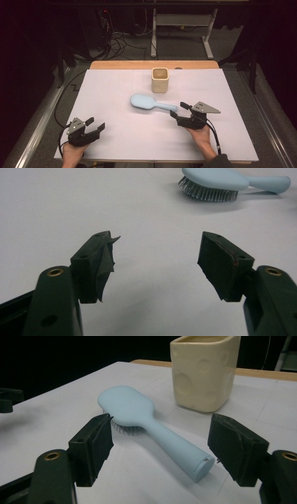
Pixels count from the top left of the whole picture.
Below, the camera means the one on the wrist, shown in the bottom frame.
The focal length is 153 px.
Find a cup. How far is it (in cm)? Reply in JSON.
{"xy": [203, 370], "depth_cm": 20.1}
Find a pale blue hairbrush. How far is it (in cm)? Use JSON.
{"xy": [147, 427], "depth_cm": 20.2}
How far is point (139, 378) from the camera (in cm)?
41.9
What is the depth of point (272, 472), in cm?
6.2
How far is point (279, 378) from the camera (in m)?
0.328
